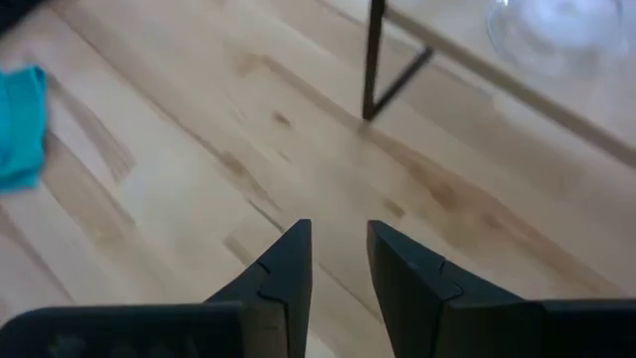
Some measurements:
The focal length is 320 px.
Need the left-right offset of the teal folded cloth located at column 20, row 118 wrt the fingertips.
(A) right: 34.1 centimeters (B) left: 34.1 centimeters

B

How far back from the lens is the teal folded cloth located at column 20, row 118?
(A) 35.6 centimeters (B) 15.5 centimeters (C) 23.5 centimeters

A

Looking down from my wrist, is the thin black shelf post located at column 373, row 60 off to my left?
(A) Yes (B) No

B

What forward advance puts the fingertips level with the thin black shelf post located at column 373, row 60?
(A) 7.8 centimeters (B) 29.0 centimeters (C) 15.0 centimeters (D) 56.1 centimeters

C

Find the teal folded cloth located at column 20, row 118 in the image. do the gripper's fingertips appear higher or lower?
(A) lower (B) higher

A

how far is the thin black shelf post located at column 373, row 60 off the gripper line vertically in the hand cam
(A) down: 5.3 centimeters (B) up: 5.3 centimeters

B

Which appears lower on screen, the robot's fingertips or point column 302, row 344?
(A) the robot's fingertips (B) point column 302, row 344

B

